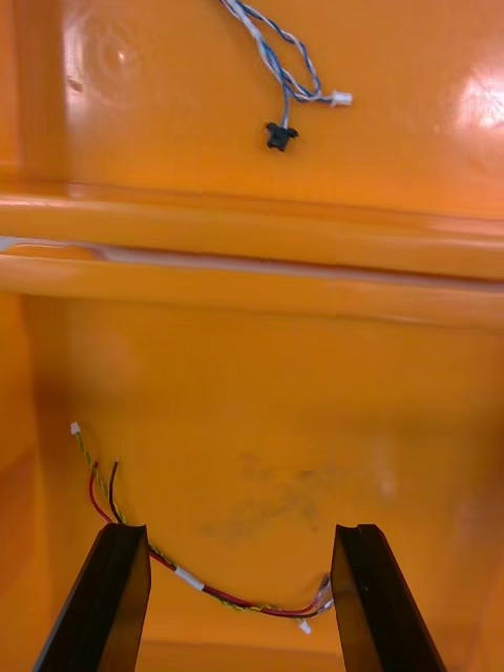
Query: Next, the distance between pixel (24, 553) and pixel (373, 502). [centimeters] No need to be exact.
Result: 22 centimeters.
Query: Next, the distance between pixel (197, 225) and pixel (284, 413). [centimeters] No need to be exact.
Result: 13 centimeters.
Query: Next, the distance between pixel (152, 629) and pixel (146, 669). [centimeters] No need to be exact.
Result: 2 centimeters.
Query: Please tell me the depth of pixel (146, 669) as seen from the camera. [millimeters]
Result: 284 millimeters.
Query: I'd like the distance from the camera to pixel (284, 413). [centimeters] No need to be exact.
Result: 24 centimeters.
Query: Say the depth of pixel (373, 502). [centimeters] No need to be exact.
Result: 26 centimeters.
